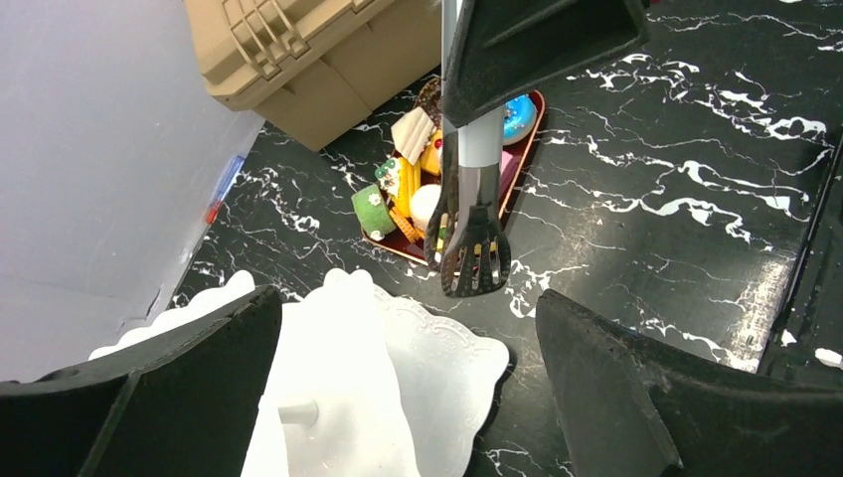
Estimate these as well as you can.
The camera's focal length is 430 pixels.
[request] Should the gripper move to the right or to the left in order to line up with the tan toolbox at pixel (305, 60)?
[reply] Left
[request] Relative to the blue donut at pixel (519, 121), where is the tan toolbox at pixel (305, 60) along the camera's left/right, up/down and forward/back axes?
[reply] 23.6 cm left; 5.9 cm up; 2.6 cm back
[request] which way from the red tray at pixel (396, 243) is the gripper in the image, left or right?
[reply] Right
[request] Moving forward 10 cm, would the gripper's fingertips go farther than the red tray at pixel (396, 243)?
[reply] Nope
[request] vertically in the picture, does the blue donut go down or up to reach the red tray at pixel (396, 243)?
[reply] Down
